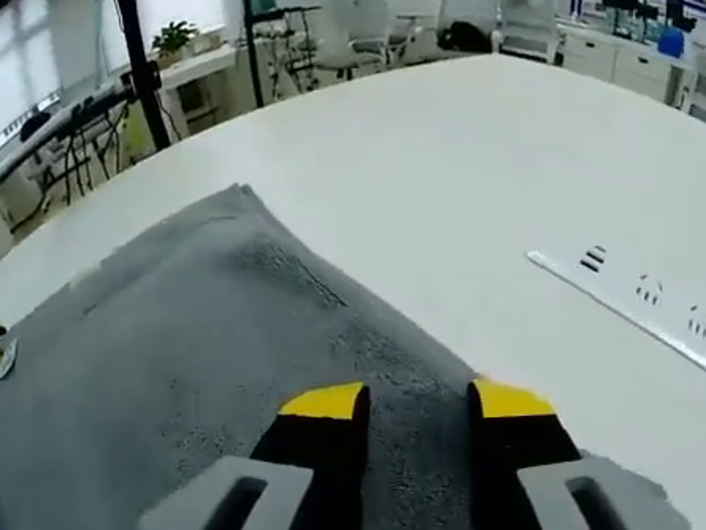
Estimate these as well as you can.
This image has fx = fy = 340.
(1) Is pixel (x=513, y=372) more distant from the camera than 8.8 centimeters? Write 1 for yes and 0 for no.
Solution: 1
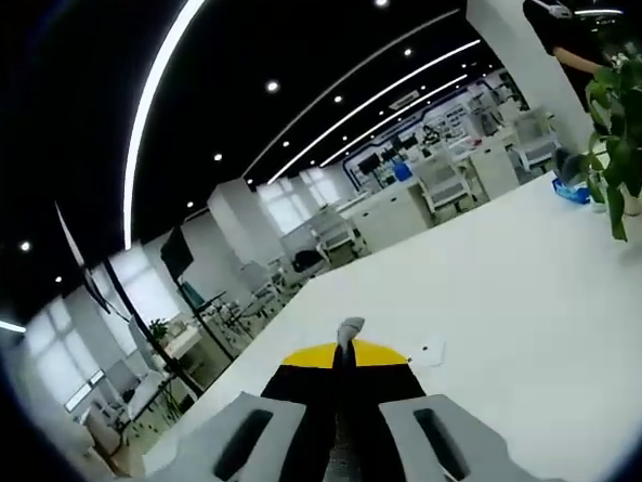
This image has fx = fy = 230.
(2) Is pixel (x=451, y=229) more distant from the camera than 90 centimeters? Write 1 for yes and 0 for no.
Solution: 0
